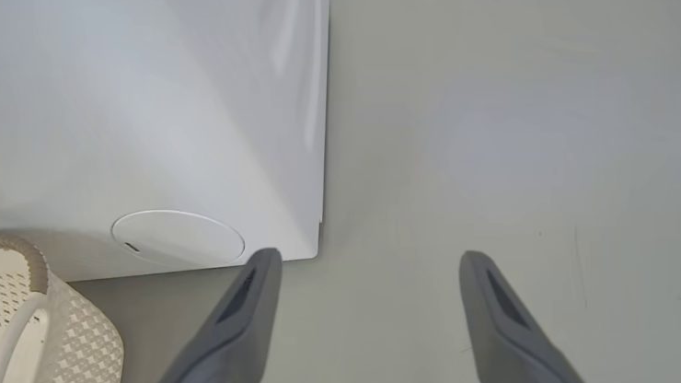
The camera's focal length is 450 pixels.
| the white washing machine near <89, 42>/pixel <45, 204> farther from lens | pixel <45, 204> |
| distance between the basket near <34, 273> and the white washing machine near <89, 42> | 7.9 in |
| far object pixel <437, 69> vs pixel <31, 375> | pixel <437, 69> |
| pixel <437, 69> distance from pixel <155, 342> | 17.0 in |
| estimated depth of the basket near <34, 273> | 13.0 in |
